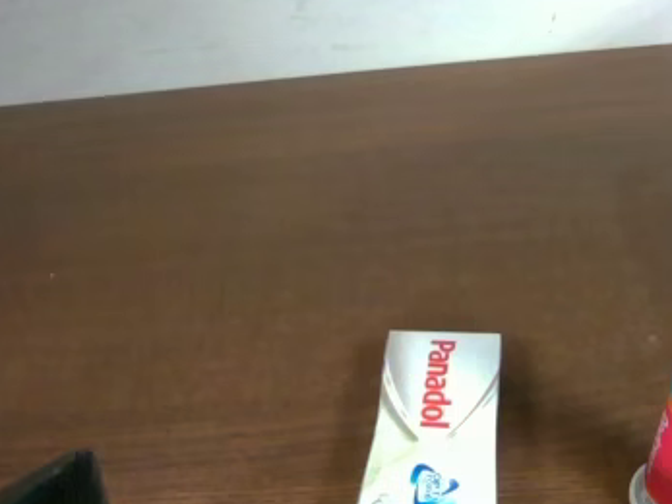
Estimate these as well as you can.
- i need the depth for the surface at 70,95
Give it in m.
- From where the picture was taken, the surface at 70,95 is about 0.636 m away.
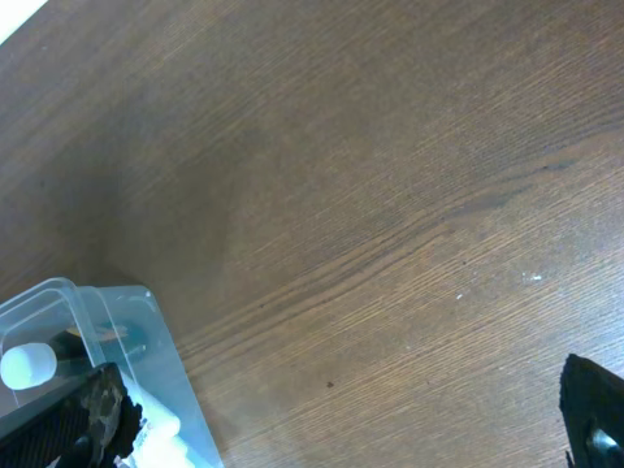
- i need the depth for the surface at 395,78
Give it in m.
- From where the picture was taken, the surface at 395,78 is about 0.339 m away.
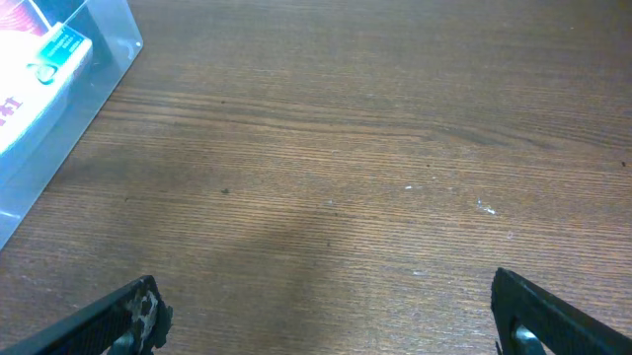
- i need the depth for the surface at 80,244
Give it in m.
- From where the picture was taken, the surface at 80,244 is about 0.200 m away.
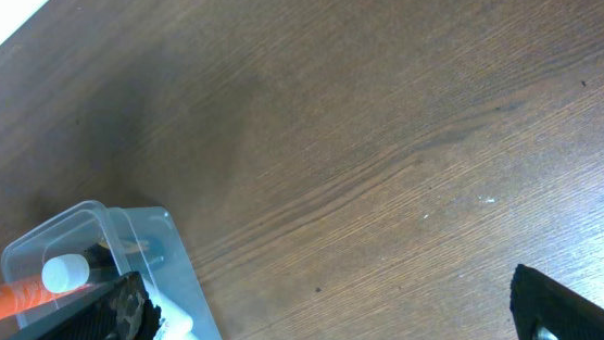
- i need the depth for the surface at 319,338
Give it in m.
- From where the picture was taken, the surface at 319,338 is about 0.352 m away.
